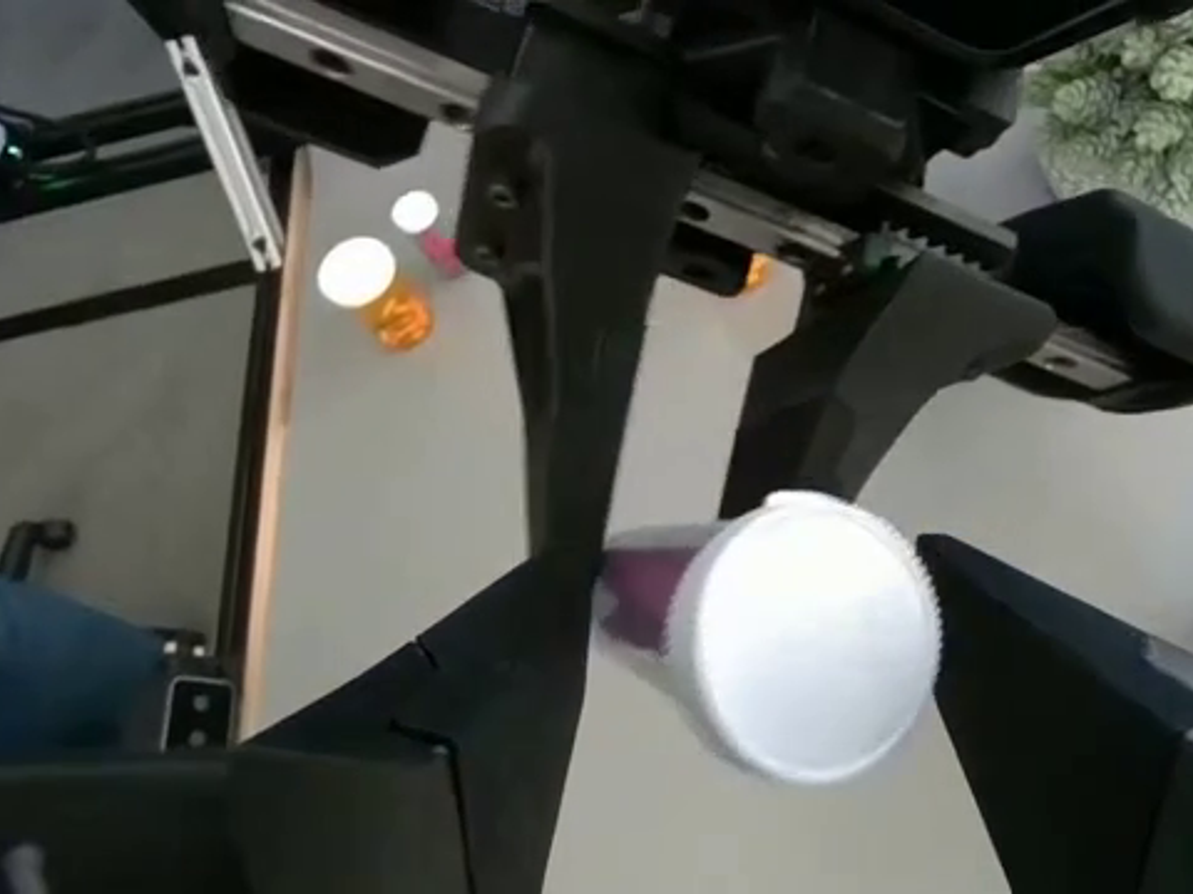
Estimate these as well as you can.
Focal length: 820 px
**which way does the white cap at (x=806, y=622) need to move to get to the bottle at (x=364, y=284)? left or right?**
left

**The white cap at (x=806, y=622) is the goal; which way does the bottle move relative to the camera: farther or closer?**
closer

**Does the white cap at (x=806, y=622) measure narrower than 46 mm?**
yes

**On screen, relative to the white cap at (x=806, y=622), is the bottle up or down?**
up

